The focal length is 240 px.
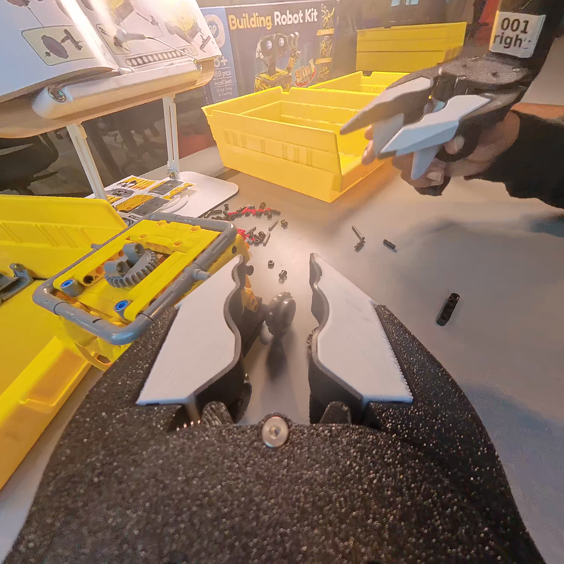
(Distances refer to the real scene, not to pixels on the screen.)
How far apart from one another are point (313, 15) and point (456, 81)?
1.590 ft

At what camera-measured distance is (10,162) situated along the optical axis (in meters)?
1.386

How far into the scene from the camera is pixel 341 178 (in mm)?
325

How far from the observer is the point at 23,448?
155mm

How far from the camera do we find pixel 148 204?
377 millimetres

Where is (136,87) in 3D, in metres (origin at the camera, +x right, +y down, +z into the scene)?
(-0.157, -0.211, 0.256)

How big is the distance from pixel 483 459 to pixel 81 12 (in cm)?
40.7

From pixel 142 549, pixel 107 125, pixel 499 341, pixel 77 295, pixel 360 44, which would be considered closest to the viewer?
pixel 142 549

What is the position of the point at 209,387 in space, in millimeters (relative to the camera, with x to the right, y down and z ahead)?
(-20, 29, 65)

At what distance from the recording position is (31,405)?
0.148m

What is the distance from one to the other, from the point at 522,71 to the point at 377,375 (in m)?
0.302

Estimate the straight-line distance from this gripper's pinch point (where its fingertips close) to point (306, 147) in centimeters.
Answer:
25.0

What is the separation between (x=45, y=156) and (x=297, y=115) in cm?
186.6

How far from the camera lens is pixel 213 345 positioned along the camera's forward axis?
7.7 centimetres

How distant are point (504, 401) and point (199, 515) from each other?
0.737ft

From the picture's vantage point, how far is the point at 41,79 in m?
0.192

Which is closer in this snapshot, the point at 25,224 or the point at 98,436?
the point at 98,436

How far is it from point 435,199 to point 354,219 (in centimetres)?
13.7

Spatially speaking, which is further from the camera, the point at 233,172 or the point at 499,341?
the point at 233,172

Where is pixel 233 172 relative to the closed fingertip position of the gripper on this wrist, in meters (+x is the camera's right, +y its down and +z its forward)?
(-0.098, -0.205, 0.321)

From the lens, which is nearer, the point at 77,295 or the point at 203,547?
the point at 203,547

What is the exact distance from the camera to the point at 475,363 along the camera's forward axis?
19.2cm

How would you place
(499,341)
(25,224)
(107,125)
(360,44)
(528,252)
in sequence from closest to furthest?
(499,341) < (25,224) < (528,252) < (360,44) < (107,125)

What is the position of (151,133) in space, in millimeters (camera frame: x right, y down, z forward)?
(-1206, -1375, 2186)

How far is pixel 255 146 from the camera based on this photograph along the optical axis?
1.300ft

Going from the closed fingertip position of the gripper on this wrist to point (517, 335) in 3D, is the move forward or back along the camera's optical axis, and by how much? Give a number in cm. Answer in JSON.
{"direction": "forward", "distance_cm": 5.3}

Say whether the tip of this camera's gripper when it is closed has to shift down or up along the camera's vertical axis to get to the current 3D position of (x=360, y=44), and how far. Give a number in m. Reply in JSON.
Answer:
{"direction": "up", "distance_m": 0.787}
